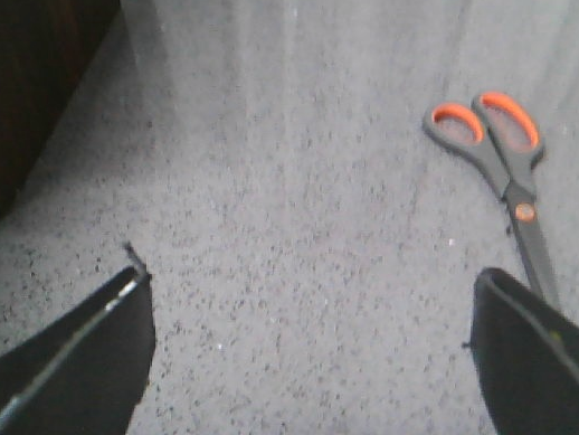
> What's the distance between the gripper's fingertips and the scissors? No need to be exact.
27 cm.
